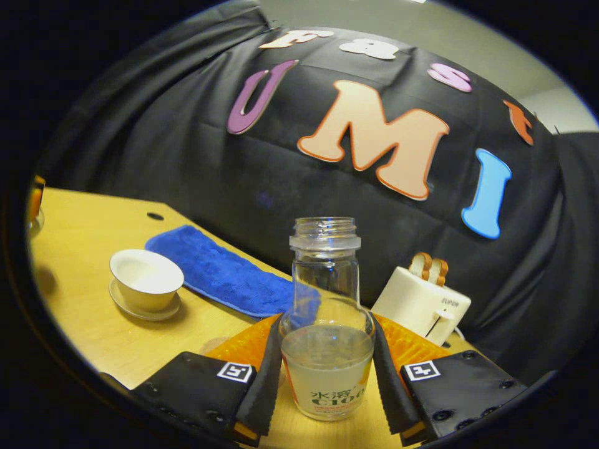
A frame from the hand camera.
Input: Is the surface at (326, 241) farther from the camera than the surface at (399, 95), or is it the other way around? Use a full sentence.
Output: Seen from the camera, of the surface at (326, 241) and the surface at (399, 95) the further one is the surface at (399, 95).
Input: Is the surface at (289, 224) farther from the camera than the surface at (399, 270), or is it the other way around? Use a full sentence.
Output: Seen from the camera, of the surface at (289, 224) and the surface at (399, 270) the further one is the surface at (289, 224).
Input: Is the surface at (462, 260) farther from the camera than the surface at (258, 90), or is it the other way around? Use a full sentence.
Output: Seen from the camera, of the surface at (462, 260) and the surface at (258, 90) the further one is the surface at (258, 90).
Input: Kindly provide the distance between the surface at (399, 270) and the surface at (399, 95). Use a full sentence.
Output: Measured point to point, the surface at (399, 270) and the surface at (399, 95) are 0.617 m apart.
